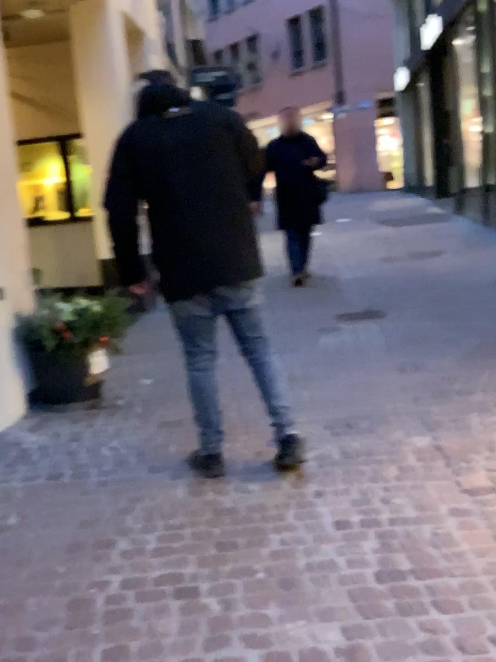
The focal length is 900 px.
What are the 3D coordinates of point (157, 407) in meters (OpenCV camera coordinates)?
(-0.49, 0.42, 4.91)

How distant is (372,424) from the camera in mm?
4332

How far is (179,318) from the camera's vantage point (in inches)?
147

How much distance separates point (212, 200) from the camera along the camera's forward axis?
11.6 feet

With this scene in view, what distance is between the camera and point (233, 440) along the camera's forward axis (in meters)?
4.26

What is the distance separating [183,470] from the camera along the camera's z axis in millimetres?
3894

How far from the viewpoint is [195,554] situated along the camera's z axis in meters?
3.02

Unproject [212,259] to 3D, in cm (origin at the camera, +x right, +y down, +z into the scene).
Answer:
(-14, -28, 352)

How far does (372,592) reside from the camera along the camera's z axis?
106 inches

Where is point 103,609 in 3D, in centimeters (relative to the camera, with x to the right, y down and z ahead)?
(-43, 83, 265)

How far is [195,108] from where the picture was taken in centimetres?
360

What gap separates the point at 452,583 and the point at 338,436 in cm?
150

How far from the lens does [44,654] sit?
2401 mm
